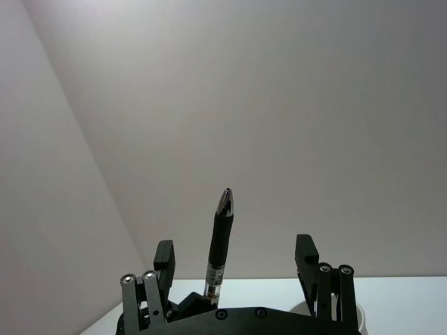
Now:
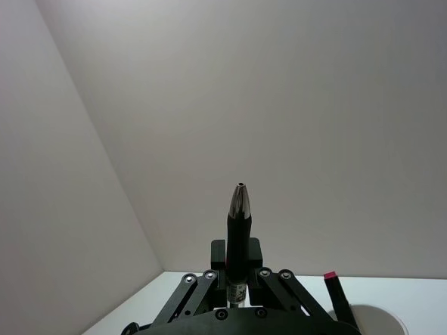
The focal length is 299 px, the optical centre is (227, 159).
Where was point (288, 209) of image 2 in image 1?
[268, 213]
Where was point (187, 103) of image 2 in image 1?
[175, 114]
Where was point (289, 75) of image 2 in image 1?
[267, 91]
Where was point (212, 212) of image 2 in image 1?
[198, 217]
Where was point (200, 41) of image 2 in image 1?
[187, 58]
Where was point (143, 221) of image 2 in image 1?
[130, 228]
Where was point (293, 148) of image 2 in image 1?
[271, 157]
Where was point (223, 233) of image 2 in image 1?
[208, 237]
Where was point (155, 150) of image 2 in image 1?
[143, 159]
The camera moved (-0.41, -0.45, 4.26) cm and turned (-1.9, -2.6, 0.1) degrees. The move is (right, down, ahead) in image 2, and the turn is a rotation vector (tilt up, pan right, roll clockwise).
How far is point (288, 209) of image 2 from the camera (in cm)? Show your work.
In image 1: (268, 213)
Lens distortion: small
Without the rotation = (268, 213) rotated by (1.9, 2.6, -0.1) degrees = (282, 203)
Shift in x = 282 − 288 = -6 px, too small to triangulate
Depth by eye ≈ 55.8 cm
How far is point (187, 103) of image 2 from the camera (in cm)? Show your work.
In image 1: (175, 114)
Lens distortion: small
Without the rotation = (175, 114) rotated by (1.9, 2.6, -0.1) degrees = (189, 104)
Shift in x = 189 − 187 = 2 px, too small to triangulate
Depth by eye ≈ 60.4 cm
